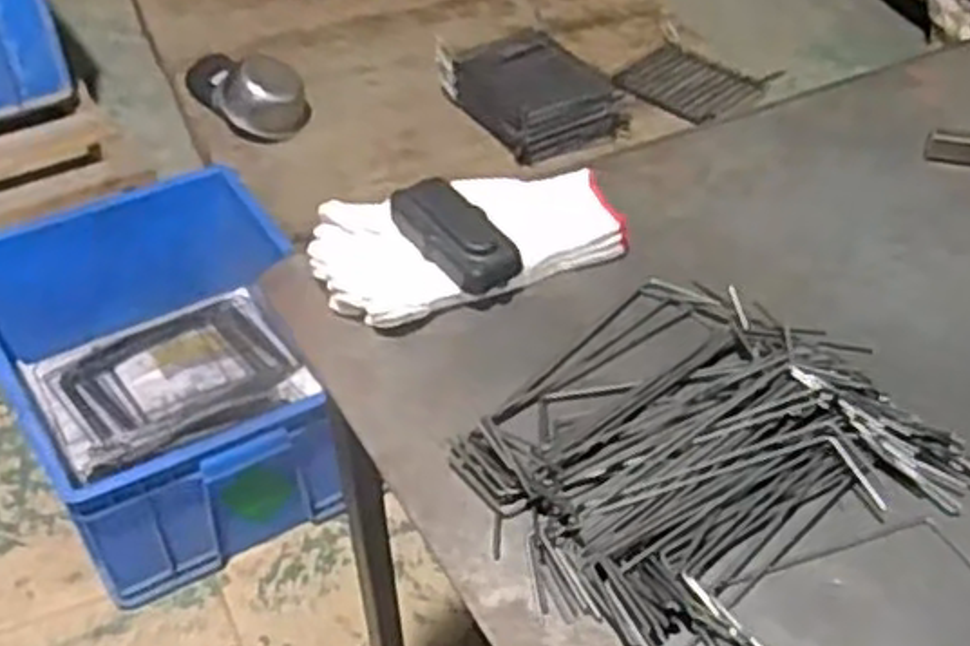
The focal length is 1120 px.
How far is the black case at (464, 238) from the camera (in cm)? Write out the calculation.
Opposite edges: (404, 188), (505, 289)
Physical span: about 10.0 cm
Apparent span = sqrt((505 - 404)^2 + (289 - 188)^2) = 143 px
Distance = focal length * physical span / apparent span = 1120 * 10.0 / 143 = 78.3 cm
